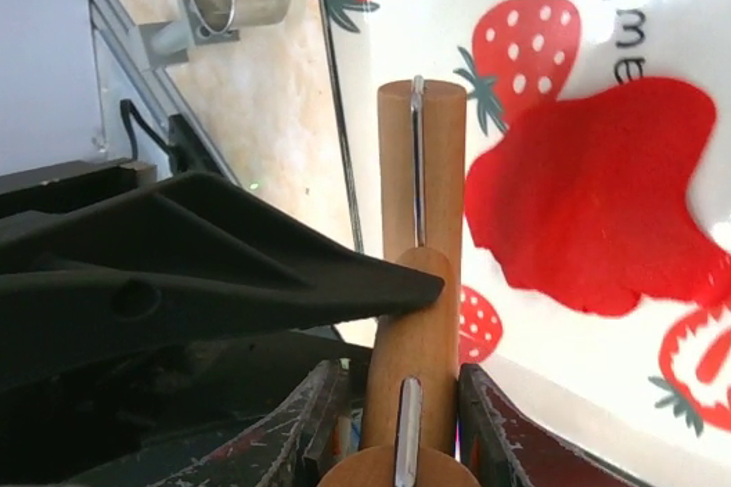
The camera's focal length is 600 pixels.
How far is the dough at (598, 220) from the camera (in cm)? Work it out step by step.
Actual size: about 8.4 cm
Edge pixels: (582, 98), (612, 317)
Size in the image = sqrt((612 - 582)^2 + (317 - 98)^2) = 221 px
Distance = focal length * actual size / size in the image = 600 * 8.4 / 221 = 22.8 cm
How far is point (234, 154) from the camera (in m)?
0.477
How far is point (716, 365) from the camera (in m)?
0.209
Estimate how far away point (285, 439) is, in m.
0.097
